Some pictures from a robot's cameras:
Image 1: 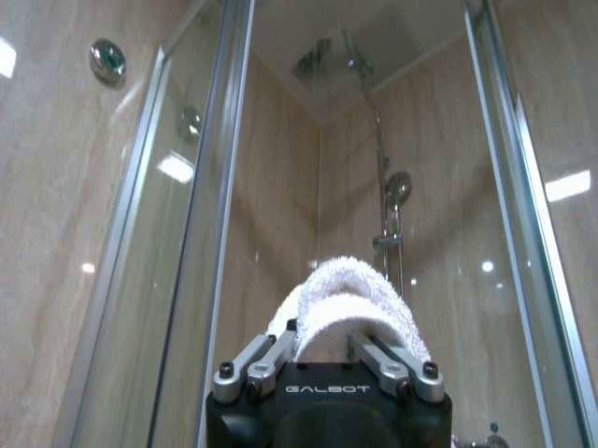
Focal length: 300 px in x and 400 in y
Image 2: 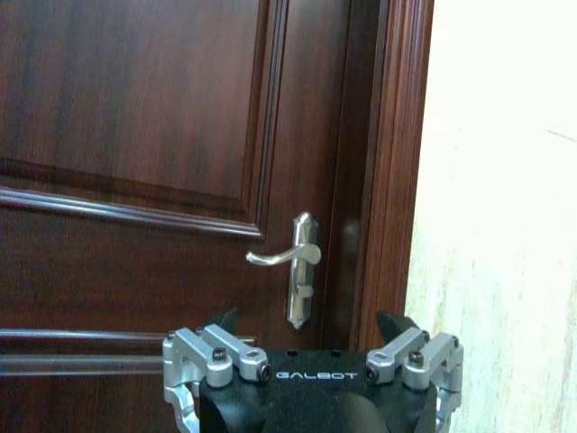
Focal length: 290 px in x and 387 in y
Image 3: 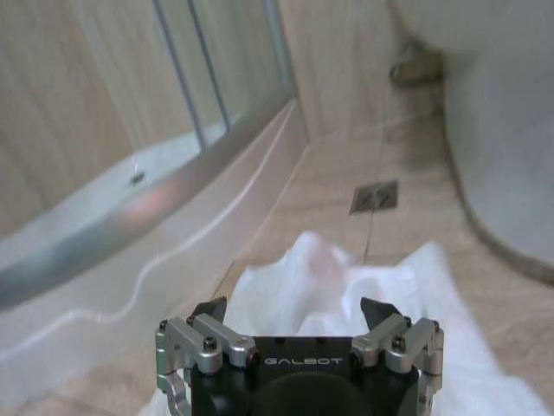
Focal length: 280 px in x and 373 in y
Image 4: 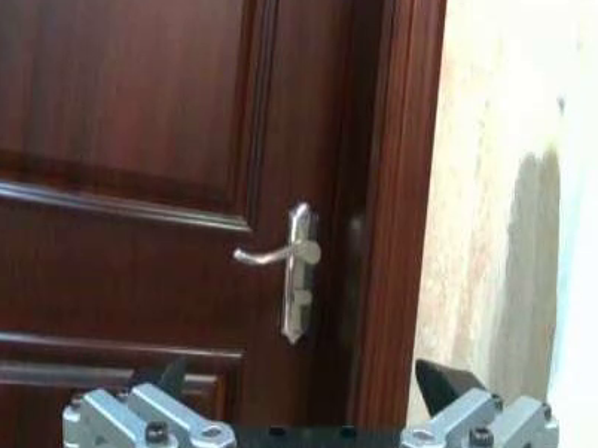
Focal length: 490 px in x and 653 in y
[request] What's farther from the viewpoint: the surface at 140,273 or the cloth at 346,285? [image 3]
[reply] The surface at 140,273
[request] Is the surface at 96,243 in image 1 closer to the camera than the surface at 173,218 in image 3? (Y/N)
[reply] N
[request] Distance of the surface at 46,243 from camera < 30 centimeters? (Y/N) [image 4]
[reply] N
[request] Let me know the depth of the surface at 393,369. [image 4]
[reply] About 61.1 centimeters
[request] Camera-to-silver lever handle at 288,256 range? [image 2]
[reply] About 44.6 centimeters
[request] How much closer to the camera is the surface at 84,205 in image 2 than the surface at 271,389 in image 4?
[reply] 27.7 centimeters
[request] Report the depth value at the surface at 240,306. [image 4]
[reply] About 66.6 centimeters
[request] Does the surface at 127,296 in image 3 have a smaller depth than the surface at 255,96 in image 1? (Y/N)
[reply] Y
